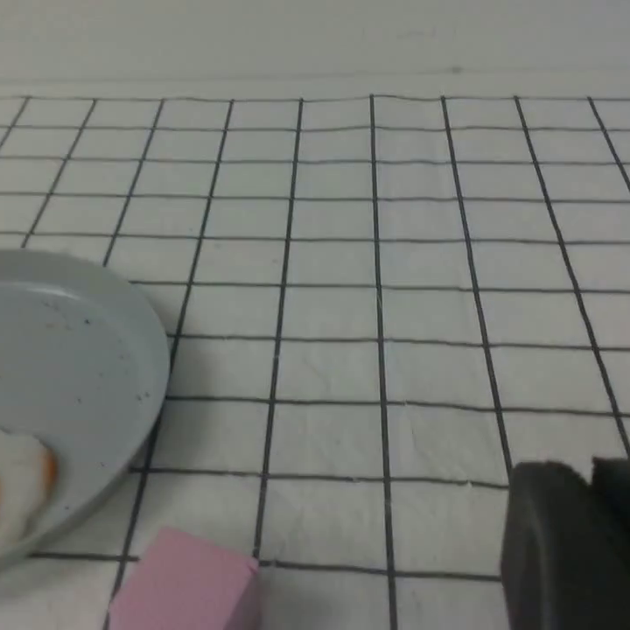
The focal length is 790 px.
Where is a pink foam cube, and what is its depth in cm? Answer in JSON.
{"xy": [190, 589], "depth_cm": 24.0}
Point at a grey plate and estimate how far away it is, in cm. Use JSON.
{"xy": [53, 331], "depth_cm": 37.7}
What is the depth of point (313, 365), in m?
0.356
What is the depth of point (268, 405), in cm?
33.9
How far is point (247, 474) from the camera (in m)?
0.312
